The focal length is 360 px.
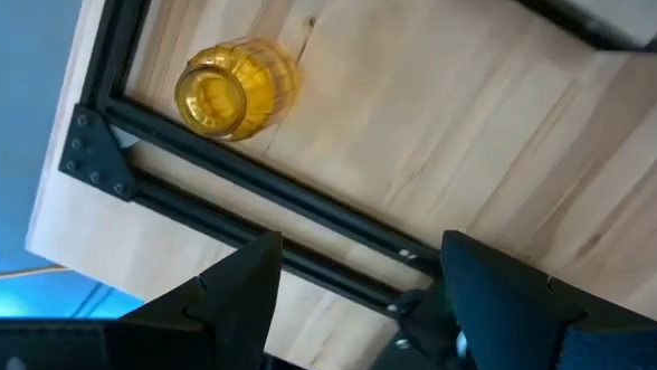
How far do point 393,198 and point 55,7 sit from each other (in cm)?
128.6

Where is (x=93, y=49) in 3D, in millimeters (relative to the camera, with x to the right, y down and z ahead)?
(-170, -98, 261)

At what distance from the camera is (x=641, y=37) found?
8.43 inches

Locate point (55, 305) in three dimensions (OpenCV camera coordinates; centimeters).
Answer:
(-111.1, 49.1, 147.1)

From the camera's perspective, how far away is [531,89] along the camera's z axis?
27.1 centimetres

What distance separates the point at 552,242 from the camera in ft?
1.03

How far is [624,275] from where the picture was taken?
12.62 inches

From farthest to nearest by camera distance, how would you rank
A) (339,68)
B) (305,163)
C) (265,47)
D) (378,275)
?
(378,275) → (305,163) → (339,68) → (265,47)

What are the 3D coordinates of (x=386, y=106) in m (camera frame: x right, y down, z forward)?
(0.045, -0.061, 0.282)

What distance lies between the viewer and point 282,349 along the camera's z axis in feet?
1.21

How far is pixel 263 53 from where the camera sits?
0.22m

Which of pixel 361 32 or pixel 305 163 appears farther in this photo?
pixel 305 163

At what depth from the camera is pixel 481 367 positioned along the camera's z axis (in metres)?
0.08

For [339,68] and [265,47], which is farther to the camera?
[339,68]

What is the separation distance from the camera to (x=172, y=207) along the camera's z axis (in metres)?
0.30

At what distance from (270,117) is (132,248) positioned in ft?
0.69

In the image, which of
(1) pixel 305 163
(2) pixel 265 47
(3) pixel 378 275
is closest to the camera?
(2) pixel 265 47

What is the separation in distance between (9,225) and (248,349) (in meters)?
1.75

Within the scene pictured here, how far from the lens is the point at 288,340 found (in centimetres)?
36.1

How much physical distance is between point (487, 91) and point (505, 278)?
235mm

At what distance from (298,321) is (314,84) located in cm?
22.2

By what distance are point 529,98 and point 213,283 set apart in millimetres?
281

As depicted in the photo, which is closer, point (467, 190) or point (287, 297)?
point (467, 190)
